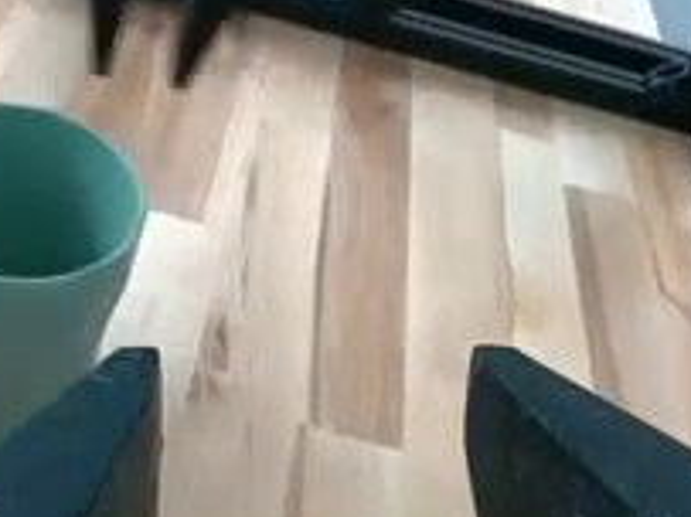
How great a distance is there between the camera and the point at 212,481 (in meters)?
0.411

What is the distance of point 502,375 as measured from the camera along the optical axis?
99mm

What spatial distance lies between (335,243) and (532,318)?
0.328 ft

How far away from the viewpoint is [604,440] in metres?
0.086

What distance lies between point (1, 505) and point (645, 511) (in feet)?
0.137

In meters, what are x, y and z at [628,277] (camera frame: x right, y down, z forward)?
(0.143, 0.009, 0.585)

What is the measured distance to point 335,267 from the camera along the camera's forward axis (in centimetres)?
52.0

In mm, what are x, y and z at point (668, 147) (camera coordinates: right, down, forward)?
(196, -69, 698)

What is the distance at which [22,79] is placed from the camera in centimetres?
55.5

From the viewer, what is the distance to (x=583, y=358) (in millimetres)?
527

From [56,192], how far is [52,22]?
245mm

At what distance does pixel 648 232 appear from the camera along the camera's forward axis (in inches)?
24.43

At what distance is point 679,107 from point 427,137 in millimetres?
181

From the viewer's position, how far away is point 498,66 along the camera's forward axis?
2.268ft

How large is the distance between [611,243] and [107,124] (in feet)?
0.891

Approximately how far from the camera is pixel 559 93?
702 mm

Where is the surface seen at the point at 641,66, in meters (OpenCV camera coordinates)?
(0.188, -0.124, 0.727)

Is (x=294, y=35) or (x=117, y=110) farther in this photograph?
(x=294, y=35)

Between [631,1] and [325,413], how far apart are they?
502mm
